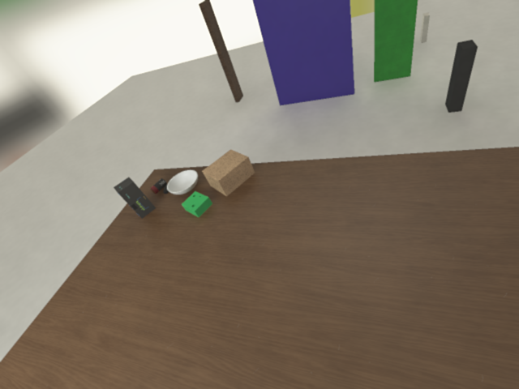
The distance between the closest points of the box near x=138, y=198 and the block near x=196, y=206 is 117 millimeters.
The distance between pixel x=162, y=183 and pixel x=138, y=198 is 118 millimeters.
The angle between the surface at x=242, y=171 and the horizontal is 90°.
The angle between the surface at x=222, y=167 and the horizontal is 0°.
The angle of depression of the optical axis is 41°.
